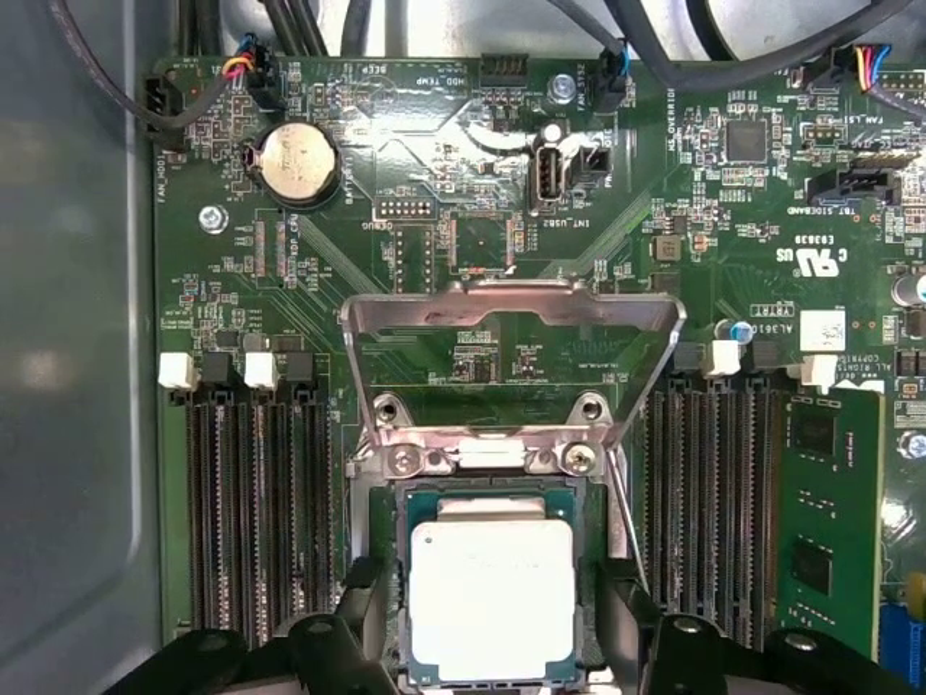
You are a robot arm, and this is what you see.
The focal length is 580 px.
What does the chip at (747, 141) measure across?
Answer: 1.1 cm.
